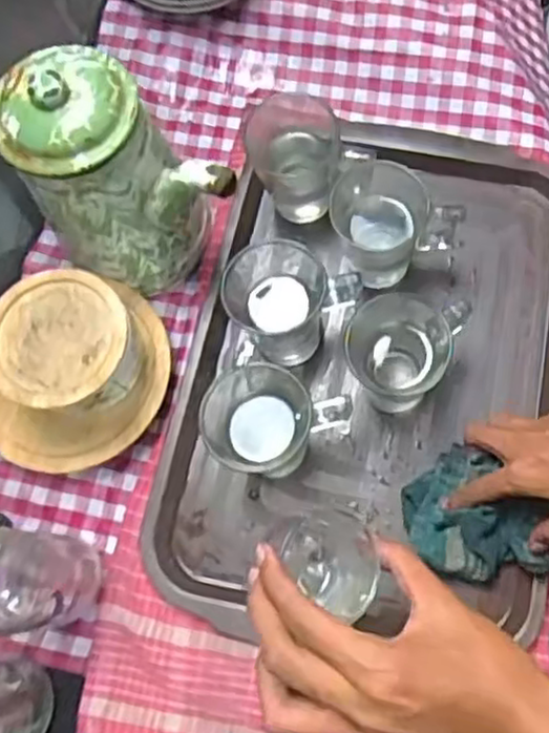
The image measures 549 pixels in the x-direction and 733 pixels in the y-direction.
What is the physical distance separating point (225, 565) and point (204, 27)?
0.488m

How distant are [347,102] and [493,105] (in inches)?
5.41

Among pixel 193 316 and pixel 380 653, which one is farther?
pixel 193 316

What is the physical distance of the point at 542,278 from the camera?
24.15 inches

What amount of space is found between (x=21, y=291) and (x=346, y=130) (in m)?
0.307

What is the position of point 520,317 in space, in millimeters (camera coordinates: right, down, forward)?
(209, -41, 617)

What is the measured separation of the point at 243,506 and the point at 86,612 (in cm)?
13.7

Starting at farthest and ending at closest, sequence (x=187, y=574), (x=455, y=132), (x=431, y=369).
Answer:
(x=455, y=132)
(x=187, y=574)
(x=431, y=369)

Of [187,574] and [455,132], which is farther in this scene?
[455,132]

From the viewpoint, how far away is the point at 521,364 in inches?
24.18

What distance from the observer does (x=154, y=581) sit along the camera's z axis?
1.945 ft

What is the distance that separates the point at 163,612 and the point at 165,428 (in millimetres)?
138

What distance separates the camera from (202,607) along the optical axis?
0.586 meters

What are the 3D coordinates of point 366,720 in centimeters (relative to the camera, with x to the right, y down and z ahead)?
(4.2, 15.6, 34.7)

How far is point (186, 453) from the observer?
0.625 metres

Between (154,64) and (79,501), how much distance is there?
399mm

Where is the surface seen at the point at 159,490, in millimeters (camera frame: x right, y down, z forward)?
(-88, 95, 615)

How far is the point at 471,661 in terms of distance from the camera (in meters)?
0.352

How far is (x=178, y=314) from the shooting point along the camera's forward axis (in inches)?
25.82

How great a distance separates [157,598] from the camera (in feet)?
1.944

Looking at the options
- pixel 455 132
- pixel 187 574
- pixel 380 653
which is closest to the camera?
pixel 380 653

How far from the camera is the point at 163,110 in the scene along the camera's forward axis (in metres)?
0.703

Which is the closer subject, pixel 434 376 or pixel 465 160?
pixel 434 376
